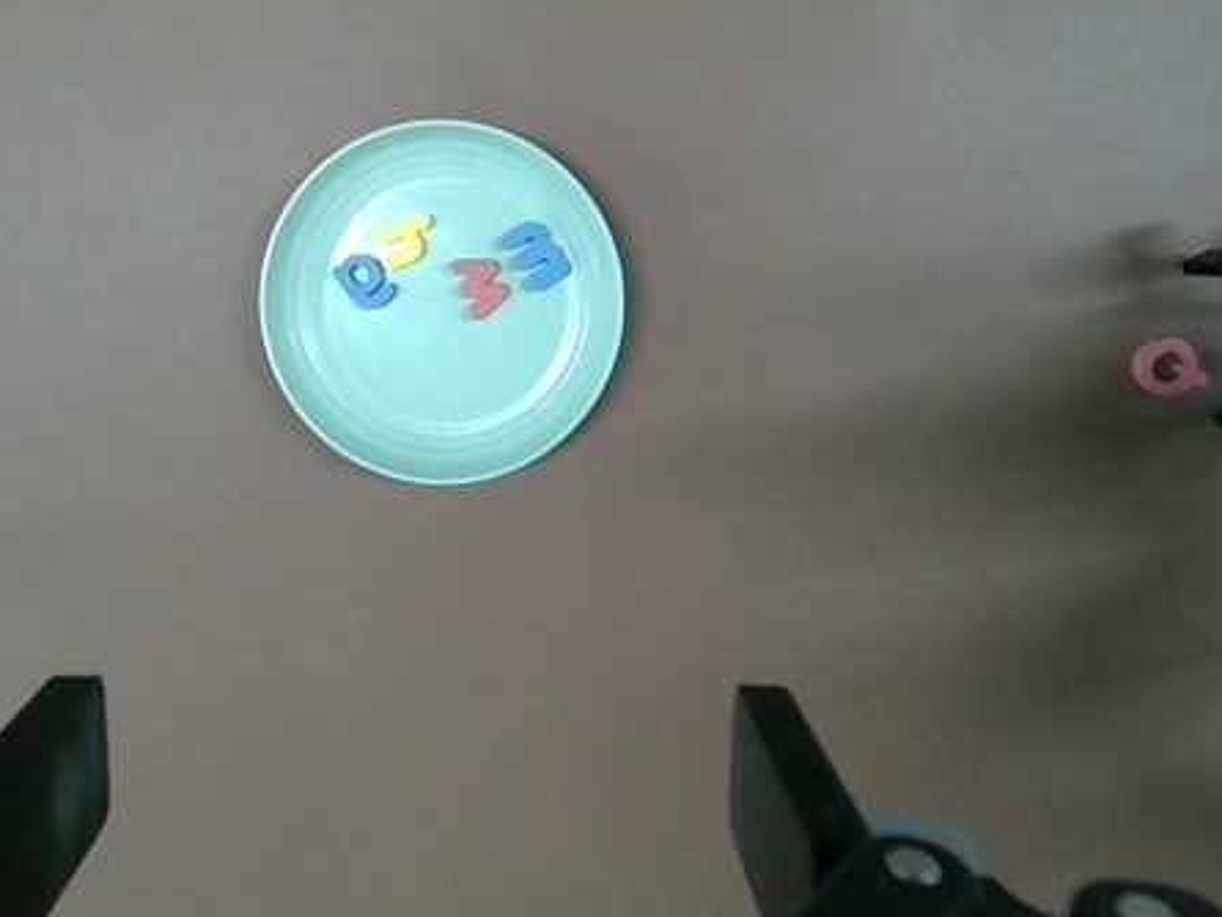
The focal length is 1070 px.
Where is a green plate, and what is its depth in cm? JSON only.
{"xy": [435, 377], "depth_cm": 60.2}
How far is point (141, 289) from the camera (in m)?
0.611
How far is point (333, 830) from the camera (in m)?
0.636
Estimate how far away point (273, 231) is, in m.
0.604
